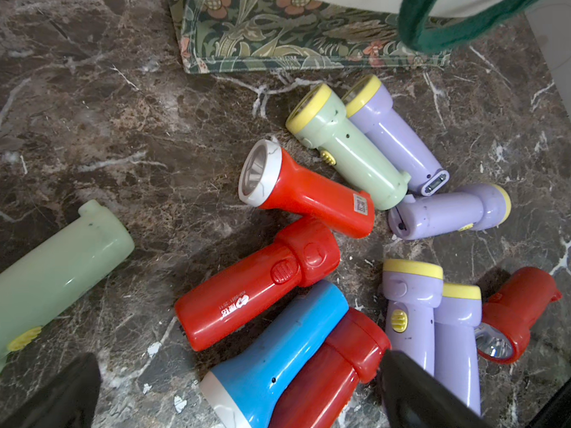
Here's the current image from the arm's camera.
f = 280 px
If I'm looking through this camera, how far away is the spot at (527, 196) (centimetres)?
Roughly 42.7 centimetres.

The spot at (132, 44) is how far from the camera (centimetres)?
Estimated at 20.7 centimetres.

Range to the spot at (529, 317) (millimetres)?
I'd estimate 321 millimetres.

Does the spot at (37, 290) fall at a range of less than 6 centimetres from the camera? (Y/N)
N

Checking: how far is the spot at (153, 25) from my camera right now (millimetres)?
I'd say 218 millimetres.

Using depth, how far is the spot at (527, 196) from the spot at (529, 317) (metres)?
I'd say 0.175 metres.

